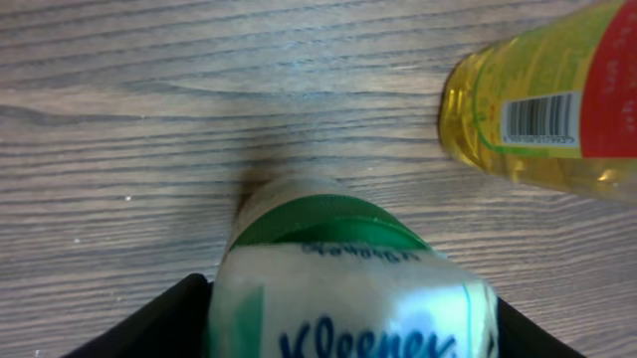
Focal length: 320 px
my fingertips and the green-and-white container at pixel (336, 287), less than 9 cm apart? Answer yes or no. Yes.
